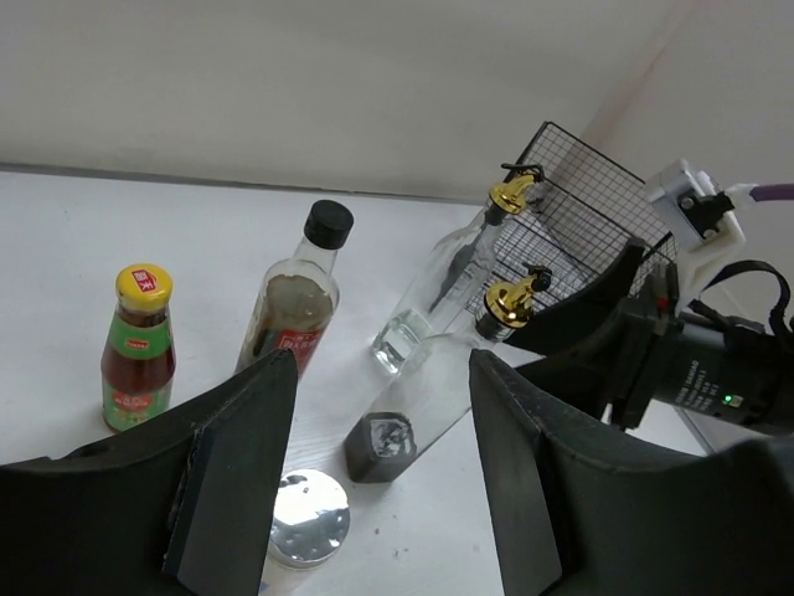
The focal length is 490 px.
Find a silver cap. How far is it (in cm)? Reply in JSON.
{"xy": [310, 528], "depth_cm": 29.3}
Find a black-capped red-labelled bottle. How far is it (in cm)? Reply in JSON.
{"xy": [295, 304], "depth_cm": 37.5}
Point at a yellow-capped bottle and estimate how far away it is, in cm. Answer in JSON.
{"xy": [139, 363], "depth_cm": 34.6}
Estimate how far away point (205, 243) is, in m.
0.598
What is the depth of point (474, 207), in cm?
92.8
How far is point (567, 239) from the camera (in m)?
1.015
